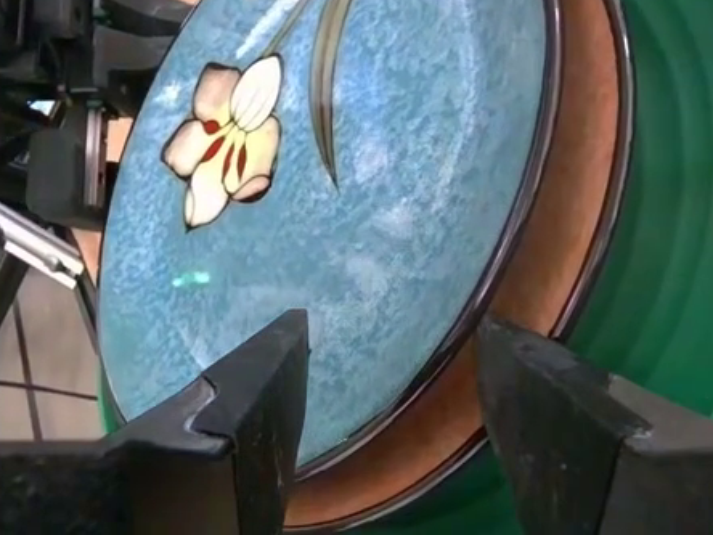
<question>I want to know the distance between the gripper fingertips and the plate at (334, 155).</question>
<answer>Roughly 8 centimeters.</answer>
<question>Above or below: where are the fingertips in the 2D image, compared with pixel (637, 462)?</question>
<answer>Above.</answer>
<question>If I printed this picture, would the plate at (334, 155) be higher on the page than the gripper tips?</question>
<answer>Yes.</answer>
